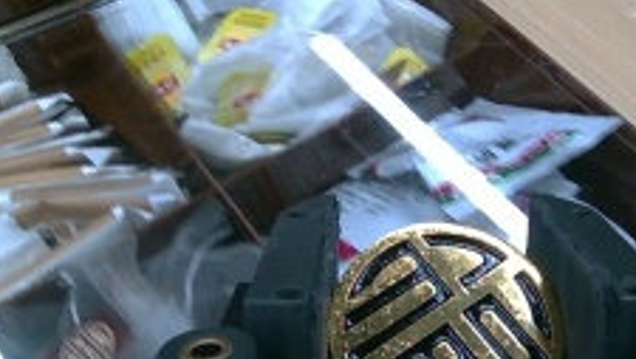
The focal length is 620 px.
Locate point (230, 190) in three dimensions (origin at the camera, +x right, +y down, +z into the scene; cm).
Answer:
(-2.8, 0.4, 20.9)

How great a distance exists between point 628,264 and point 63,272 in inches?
6.42

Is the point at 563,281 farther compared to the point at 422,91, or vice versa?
the point at 422,91

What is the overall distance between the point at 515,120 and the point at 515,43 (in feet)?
0.100

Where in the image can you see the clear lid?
(631, 46)

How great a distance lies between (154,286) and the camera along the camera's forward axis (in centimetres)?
18.4

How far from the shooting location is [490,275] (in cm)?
8.7

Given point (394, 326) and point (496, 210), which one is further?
point (496, 210)

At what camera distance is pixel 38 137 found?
0.236 metres

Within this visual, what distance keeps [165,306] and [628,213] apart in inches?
6.52

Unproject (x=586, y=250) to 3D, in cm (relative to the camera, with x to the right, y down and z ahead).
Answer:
(3.6, 0.9, 7.9)

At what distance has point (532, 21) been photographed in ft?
1.092

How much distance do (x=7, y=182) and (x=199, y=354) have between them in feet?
0.545

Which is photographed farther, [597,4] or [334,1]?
[597,4]

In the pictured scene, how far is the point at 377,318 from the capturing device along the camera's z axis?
0.282ft

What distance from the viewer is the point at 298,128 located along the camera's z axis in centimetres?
22.9

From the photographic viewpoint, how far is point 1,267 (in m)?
0.190

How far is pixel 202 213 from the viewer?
8.07 inches
